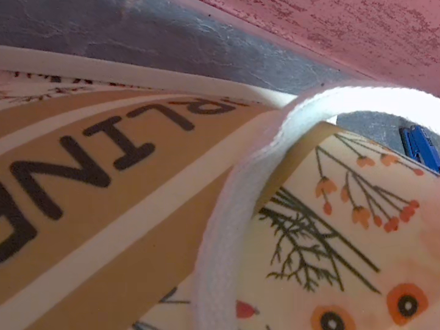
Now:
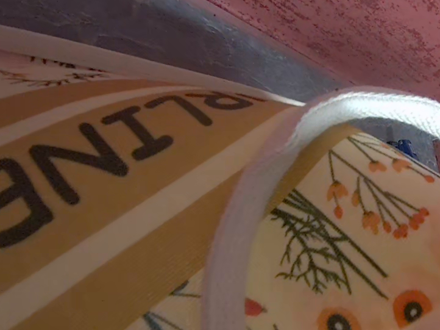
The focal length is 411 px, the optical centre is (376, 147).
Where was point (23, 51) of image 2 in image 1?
[11, 64]
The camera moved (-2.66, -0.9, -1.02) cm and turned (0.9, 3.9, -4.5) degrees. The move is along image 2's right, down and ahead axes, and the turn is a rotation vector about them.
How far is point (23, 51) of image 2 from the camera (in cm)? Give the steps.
Match in image 1: (11, 64)
Lens distortion: small, but non-square pixels can throw off triangulation
Depth ≈ 26.7 cm
